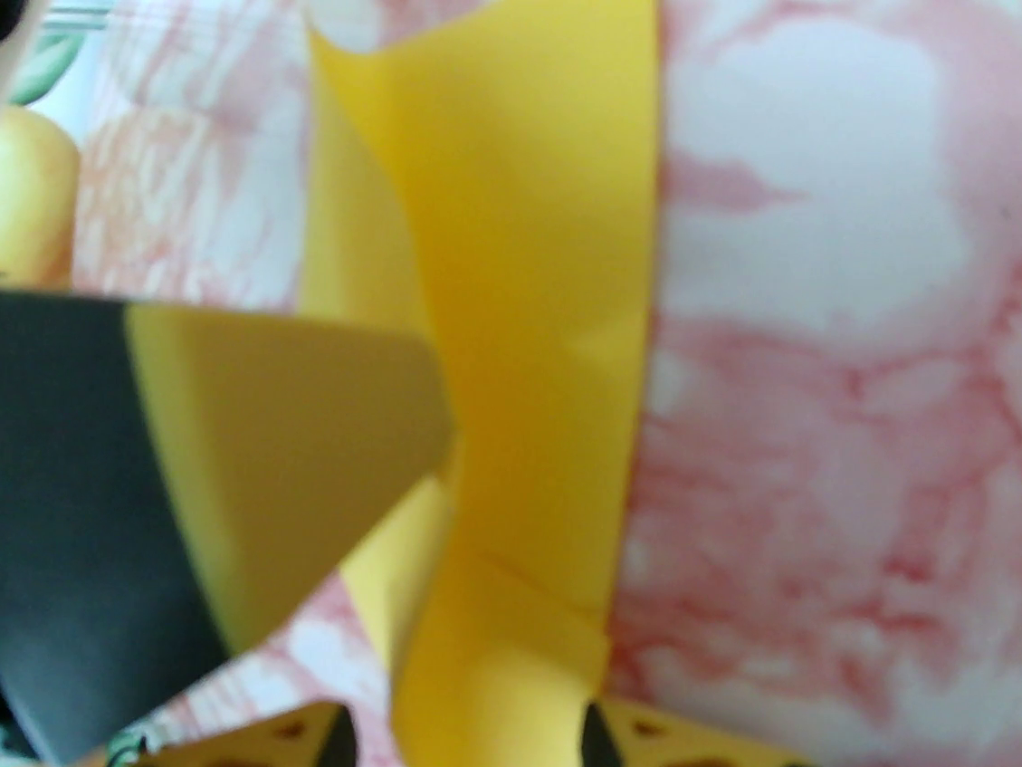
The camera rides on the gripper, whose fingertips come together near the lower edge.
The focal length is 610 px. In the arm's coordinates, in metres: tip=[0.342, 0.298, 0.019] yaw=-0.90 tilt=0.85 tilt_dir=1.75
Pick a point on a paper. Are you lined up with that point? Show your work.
Paper: at (523, 362)
Going straight down, the gripper lands at: (552, 704)
Offset right in the image: about -0.006 m
Offset up in the image: about 0.061 m
Image right, in the arm's axes = (cos(yaw), sin(yaw)) = (cos(-0.90), sin(-0.90)) = (0.622, -0.783)
Image up, in the arm's axes = (-sin(yaw), cos(yaw)) = (0.783, 0.622)
Move = offset right * image right + offset up * image up = -0.006 * (0.622, -0.783) + 0.061 * (0.783, 0.622) = (0.044, 0.043) m
Target = tip + move = (0.342, 0.298) + (0.044, 0.043) = (0.386, 0.341) m
Length of the move = sqrt(0.044^2 + 0.043^2) = 0.062 m
Lined up (within 0.02 m)? 0.062 >= 0.02, so no
